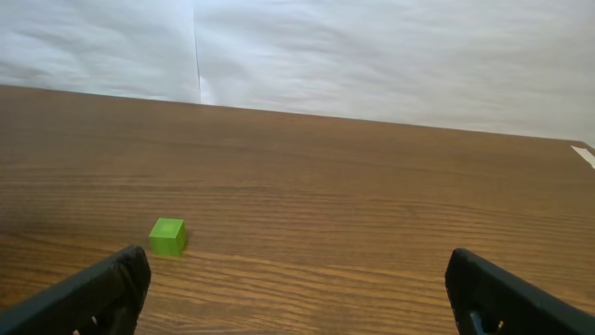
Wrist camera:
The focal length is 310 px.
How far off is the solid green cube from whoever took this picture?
About 0.296 meters.
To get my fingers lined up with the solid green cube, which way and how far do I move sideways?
0.128 meters to the left.
